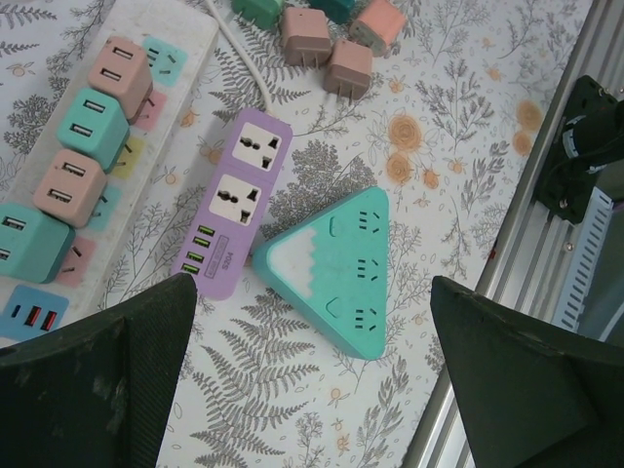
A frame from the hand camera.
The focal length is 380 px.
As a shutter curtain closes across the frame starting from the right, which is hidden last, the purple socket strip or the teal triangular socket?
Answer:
the purple socket strip
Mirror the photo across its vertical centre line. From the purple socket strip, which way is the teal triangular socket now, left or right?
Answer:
left
